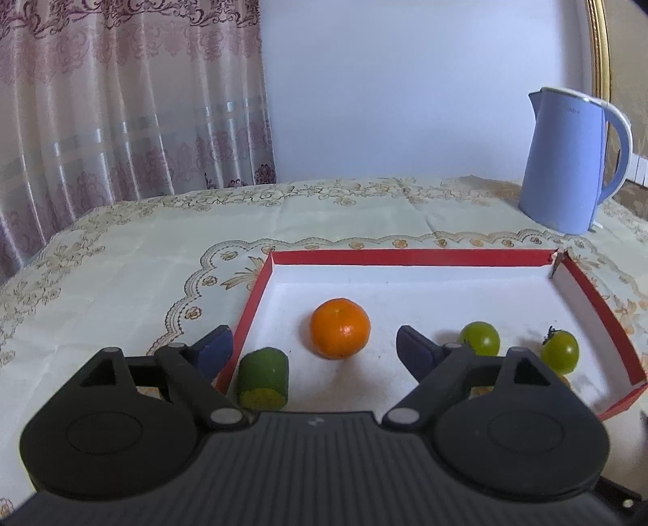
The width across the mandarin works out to 1.7 inches.
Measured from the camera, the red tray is 10.9 inches away.
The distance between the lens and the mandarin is 7.9 inches.
